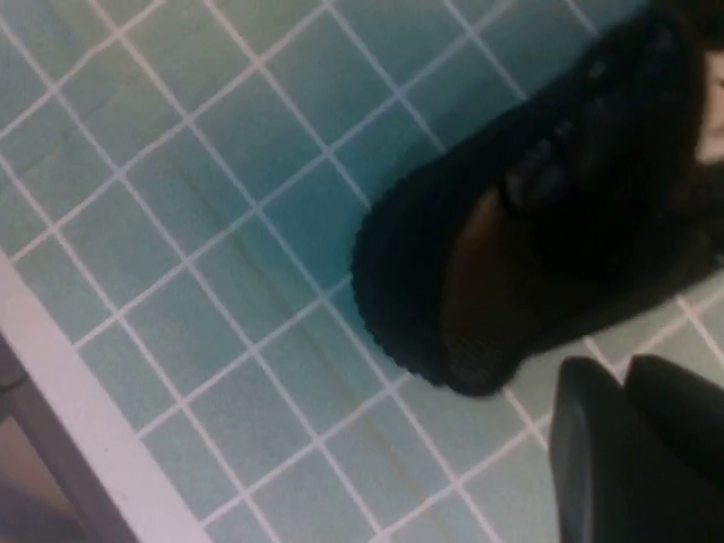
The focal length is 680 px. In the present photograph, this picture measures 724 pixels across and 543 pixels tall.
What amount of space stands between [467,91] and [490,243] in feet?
0.231

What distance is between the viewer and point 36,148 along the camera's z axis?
1.016 ft

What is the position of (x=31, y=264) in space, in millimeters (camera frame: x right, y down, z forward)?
(-147, -10, 310)

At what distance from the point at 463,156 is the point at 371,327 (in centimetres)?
8.3

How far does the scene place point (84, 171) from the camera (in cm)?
30.8

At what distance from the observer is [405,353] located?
0.973 feet

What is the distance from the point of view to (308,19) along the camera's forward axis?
301 mm

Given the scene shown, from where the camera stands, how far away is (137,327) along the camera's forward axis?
12.09 inches

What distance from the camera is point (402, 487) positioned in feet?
0.982

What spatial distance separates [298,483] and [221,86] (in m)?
0.178

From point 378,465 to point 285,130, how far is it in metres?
0.152

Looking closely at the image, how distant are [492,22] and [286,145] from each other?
103 mm

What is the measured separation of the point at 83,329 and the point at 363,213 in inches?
5.35

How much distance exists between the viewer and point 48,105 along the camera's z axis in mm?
309

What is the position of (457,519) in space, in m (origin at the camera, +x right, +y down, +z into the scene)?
(0.042, 0.101, 0.298)

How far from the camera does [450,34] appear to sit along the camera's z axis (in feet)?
0.974

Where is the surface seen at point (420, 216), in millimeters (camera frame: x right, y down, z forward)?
(26, -29, 290)

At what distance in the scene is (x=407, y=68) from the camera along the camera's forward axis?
0.979ft
